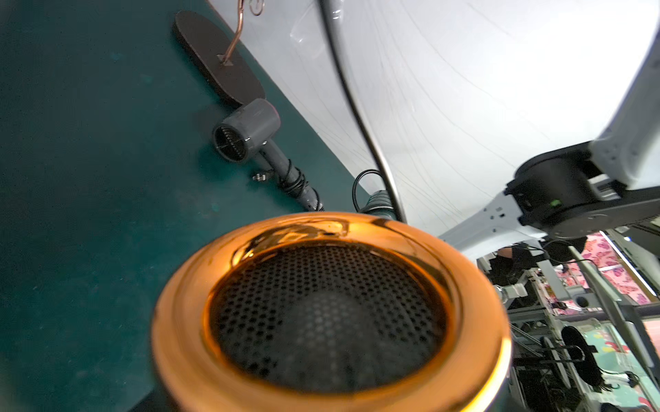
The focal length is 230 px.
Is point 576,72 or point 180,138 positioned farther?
point 576,72

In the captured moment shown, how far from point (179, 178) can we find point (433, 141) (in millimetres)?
606

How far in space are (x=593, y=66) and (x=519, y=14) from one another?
0.602 ft

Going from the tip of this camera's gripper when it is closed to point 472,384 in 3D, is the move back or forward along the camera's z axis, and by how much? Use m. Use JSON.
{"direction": "back", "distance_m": 0.037}

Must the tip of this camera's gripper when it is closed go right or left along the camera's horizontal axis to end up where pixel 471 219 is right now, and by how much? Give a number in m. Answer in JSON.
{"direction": "right", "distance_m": 0.239}

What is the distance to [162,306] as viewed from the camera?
0.08 metres

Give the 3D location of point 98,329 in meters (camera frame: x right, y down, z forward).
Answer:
(-0.216, 0.116, 0.219)

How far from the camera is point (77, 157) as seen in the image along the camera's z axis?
0.26m

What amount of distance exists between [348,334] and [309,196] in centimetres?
39.5

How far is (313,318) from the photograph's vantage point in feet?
0.27

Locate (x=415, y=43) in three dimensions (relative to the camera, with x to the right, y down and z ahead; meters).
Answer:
(0.207, -0.335, 0.534)

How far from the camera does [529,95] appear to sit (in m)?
0.53

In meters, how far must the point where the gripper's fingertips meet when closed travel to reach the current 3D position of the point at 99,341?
0.26

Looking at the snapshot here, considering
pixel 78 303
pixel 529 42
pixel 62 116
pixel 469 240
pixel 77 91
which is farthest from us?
pixel 529 42

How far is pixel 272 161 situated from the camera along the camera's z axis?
432mm

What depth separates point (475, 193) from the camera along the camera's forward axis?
0.69 metres

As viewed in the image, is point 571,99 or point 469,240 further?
point 571,99

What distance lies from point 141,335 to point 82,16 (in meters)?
0.42

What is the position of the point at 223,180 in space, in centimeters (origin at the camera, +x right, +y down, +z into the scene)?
(-16.8, -2.7, 38.1)

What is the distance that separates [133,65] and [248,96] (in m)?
0.18

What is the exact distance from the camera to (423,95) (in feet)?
1.93

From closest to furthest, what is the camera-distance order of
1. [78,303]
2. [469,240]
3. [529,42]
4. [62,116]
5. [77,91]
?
[78,303] → [62,116] → [77,91] → [469,240] → [529,42]

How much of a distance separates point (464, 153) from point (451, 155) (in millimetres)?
32

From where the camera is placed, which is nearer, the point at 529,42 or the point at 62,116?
the point at 62,116

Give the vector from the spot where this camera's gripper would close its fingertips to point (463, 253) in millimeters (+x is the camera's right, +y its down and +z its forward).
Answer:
(229, 35, 289)

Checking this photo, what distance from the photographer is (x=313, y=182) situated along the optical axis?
0.55 metres

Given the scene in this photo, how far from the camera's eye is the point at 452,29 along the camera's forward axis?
1.647 feet
